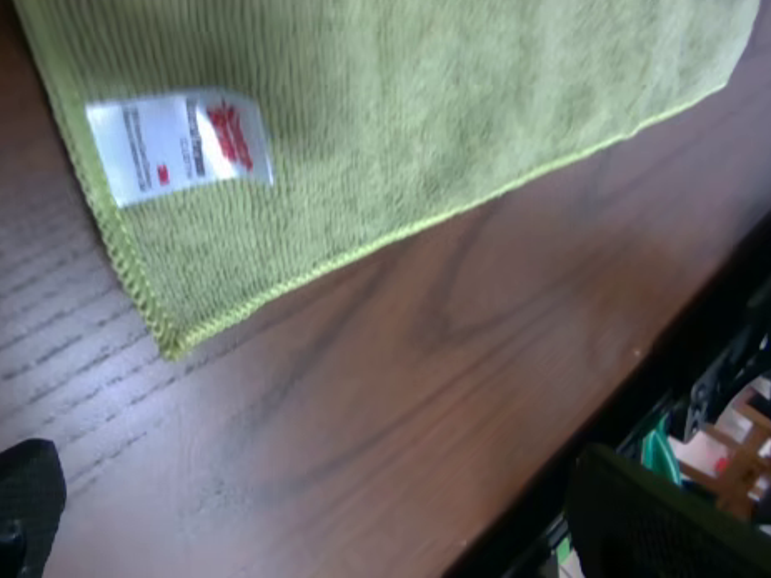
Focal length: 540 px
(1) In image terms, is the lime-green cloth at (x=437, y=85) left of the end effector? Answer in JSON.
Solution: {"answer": false}
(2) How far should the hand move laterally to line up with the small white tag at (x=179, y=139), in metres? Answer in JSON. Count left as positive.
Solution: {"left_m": 0.029}
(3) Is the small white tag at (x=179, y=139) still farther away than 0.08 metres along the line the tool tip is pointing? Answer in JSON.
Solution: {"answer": false}
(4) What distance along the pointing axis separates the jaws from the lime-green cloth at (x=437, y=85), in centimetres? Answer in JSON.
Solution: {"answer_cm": 10.0}
